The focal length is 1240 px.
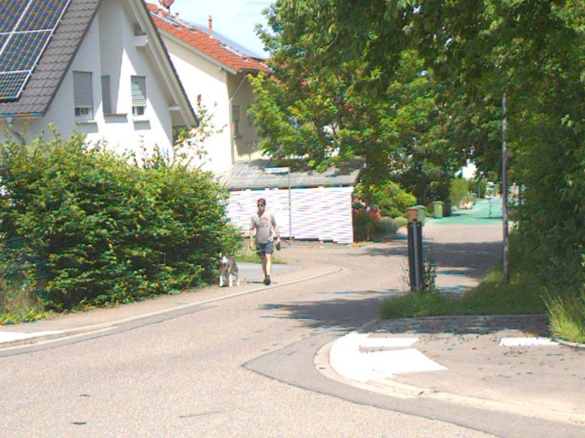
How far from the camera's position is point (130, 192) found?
21.0 m

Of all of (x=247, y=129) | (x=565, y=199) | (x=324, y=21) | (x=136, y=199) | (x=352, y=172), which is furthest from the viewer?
(x=247, y=129)

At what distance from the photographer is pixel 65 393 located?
31.4 ft

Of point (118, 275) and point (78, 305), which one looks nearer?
point (78, 305)

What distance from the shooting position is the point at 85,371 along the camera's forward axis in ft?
35.7

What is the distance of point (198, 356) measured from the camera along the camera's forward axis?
12243mm

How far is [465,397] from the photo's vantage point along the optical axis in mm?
9238

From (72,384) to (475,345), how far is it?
4280mm

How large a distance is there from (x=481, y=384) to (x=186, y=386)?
2335 millimetres

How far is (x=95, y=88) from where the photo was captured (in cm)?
3149

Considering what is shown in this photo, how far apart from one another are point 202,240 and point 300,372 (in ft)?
50.1

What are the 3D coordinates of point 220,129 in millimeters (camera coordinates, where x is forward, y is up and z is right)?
(48257, 3298, -2790)

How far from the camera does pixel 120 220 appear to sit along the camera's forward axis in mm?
20390

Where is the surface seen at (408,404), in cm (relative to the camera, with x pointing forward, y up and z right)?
(911, -128, 84)

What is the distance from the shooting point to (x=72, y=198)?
18731 millimetres

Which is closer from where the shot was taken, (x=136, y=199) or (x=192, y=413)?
(x=192, y=413)

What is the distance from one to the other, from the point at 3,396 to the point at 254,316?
877 cm

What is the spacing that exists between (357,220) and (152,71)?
24.3 metres

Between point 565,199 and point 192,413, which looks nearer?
point 192,413

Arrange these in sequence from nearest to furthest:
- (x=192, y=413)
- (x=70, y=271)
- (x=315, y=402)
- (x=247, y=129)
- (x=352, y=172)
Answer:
(x=192, y=413)
(x=315, y=402)
(x=70, y=271)
(x=352, y=172)
(x=247, y=129)

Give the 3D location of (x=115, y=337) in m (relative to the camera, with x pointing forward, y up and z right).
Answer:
(14.68, -1.34, -2.10)

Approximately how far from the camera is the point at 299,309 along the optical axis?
1961cm

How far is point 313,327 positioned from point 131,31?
2001 centimetres
